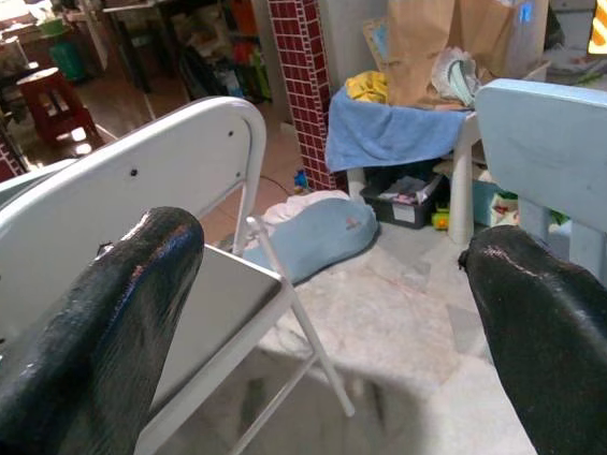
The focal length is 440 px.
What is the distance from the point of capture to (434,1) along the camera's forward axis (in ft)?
3.734

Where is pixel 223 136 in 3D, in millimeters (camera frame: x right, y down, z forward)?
(-99, -114, 546)

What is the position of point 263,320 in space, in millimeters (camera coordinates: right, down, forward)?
(-65, 153, 720)

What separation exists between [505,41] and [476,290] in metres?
1.203

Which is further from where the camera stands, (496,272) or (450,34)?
(450,34)

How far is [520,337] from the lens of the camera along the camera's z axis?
3.17 inches

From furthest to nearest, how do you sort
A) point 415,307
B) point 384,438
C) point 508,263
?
1. point 415,307
2. point 384,438
3. point 508,263

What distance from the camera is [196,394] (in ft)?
2.083

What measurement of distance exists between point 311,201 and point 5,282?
123.1cm

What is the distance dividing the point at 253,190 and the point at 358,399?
55.4 cm

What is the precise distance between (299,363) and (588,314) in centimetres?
105.4

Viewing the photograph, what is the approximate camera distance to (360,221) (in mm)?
1390

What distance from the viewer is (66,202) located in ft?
1.291

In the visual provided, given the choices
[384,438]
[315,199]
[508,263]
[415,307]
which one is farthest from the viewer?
[315,199]

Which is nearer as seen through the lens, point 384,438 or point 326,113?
point 384,438

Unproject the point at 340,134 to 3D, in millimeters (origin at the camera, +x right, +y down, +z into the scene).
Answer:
(121, -303, 1424)

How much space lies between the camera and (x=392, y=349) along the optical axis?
3.490 ft

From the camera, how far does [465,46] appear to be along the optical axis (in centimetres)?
114.3

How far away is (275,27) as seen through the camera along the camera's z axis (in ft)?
4.592

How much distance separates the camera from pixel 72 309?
0.062m

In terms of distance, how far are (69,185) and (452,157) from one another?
3.560 feet

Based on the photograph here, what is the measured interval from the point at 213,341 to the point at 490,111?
0.556 m

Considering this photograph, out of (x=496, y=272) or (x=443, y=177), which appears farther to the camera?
(x=443, y=177)
